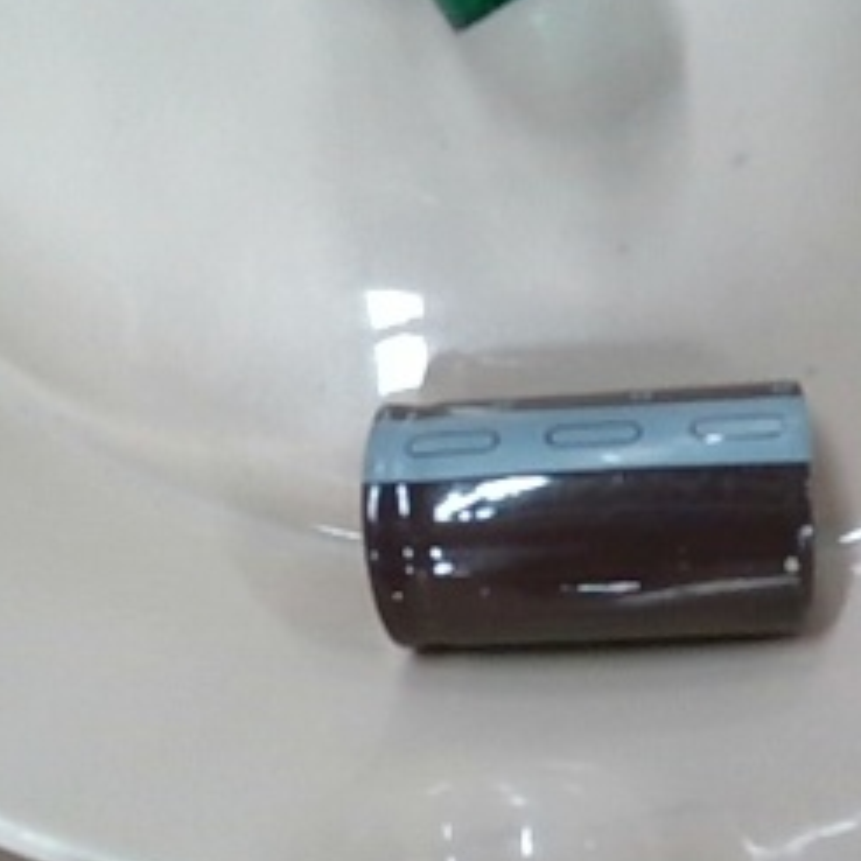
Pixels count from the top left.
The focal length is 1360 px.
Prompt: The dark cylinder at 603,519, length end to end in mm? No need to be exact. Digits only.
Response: 52

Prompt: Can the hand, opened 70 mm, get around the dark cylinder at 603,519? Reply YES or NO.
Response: YES

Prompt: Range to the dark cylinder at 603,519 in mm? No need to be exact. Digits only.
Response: 165

